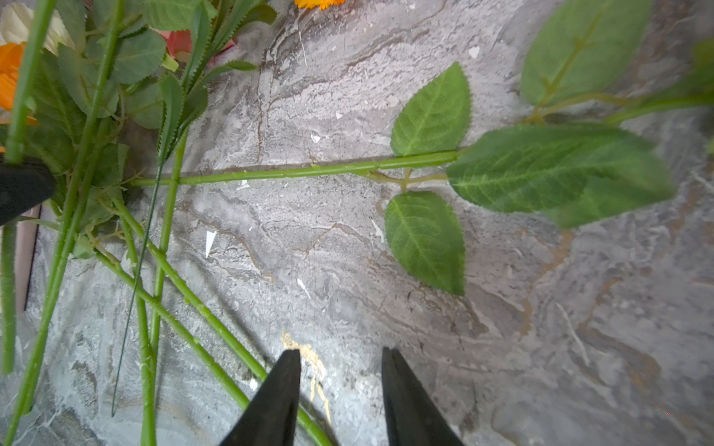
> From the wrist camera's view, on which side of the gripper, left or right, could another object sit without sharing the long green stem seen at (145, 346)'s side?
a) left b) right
b
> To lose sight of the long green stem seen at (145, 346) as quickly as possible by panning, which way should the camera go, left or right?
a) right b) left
a
